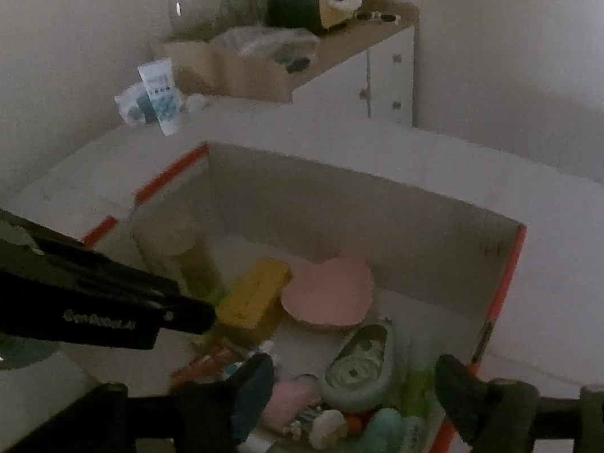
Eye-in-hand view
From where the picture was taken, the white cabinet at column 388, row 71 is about 94.0 cm away.
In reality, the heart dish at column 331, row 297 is 7.3 cm wide.
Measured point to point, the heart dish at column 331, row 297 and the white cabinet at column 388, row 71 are 79.4 cm apart.
